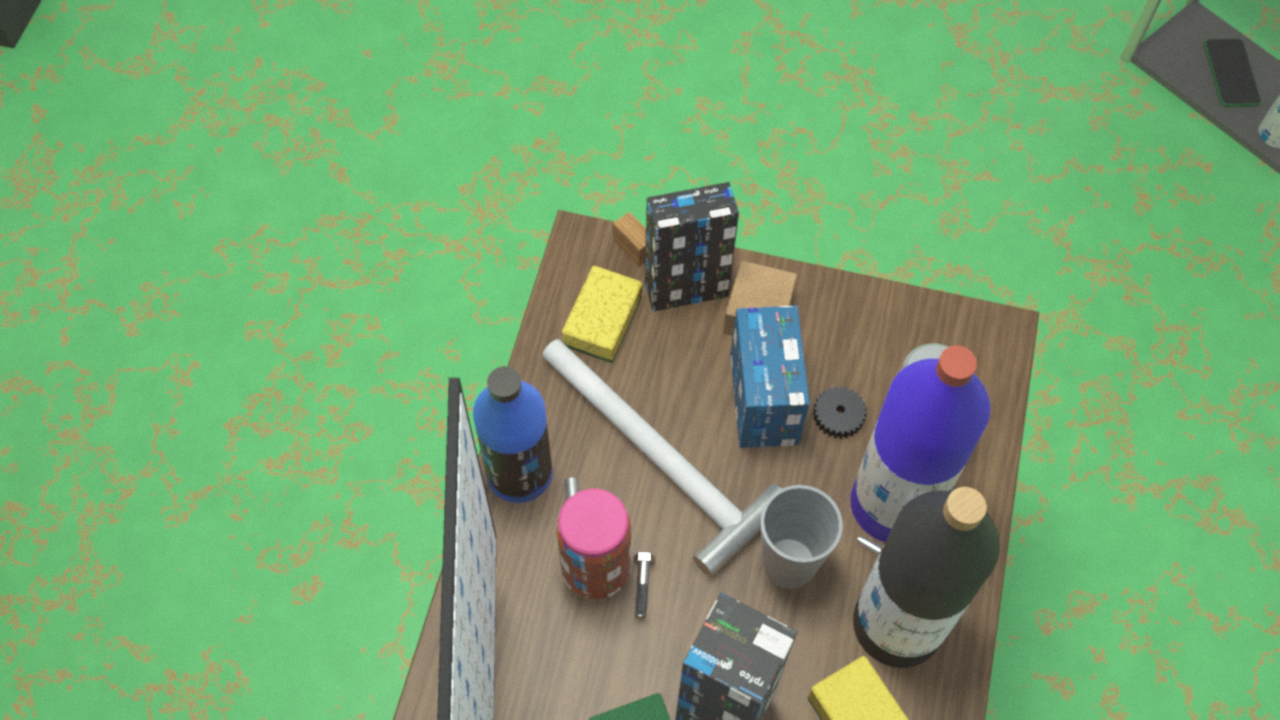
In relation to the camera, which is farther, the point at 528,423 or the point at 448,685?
the point at 528,423

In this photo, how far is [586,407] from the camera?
1.47m

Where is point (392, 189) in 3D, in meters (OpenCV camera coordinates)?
(-0.419, -0.288, 2.399)

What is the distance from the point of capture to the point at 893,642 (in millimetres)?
1291

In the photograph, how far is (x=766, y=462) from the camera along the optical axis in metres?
1.45

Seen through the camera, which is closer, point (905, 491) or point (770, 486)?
point (905, 491)

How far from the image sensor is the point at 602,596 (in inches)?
53.88

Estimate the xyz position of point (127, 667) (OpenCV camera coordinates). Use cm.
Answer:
(-73.0, 43.8, 202.1)

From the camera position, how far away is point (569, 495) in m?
1.42

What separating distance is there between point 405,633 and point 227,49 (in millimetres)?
1138

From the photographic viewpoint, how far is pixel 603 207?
2386 mm

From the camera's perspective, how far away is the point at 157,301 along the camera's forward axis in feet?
7.53

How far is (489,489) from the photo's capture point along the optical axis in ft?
4.70

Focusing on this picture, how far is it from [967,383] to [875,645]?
300 millimetres

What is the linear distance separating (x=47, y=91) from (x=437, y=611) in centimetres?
156.9

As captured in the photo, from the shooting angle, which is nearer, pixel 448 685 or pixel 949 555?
pixel 448 685

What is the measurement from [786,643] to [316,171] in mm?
1546
